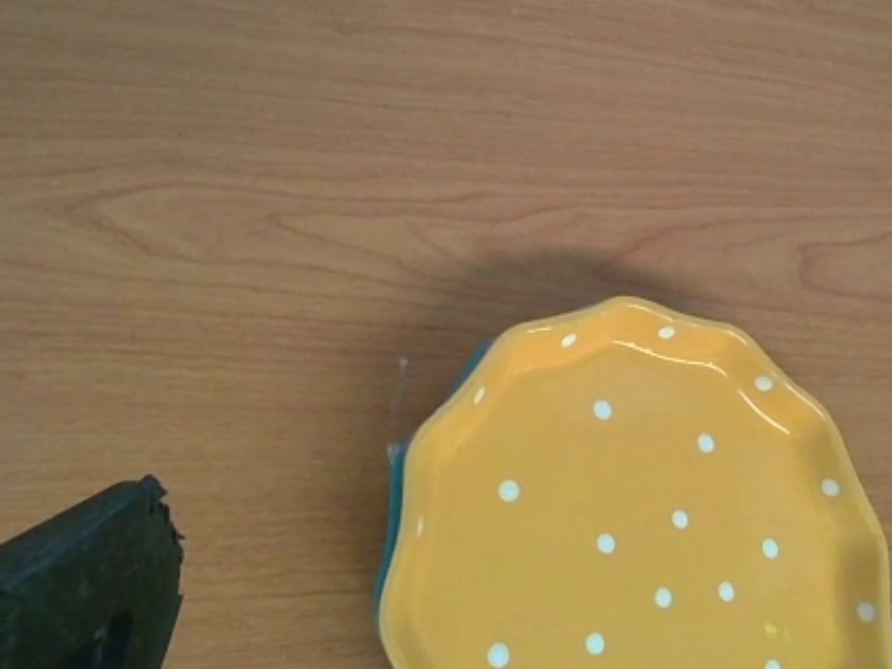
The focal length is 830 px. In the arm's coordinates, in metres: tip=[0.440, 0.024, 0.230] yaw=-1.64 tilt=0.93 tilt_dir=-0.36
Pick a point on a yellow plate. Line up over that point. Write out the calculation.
Yellow plate: pixel (640, 540)
Spot straight below the gripper: (334, 592)
Offset right in the picture ≈ 0.102 m
Offset up in the picture ≈ 0.018 m
Picture right, in the arm's axes = (cos(yaw), sin(yaw)) = (cos(-1.64), sin(-1.64)) = (-0.069, -0.998)
Picture up, in the arm's axes = (-sin(yaw), cos(yaw)) = (0.998, -0.069)
Move = offset right * picture right + offset up * picture up = 0.102 * (-0.069, -0.998) + 0.018 * (0.998, -0.069) = (0.011, -0.103) m
Goal = tip + move = (0.440, 0.024) + (0.011, -0.103) = (0.451, -0.079) m
Length of the move = sqrt(0.011^2 + (-0.103)^2) = 0.104 m
Lined up before moving (within 0.02 m)? 0.104 >= 0.02, so no
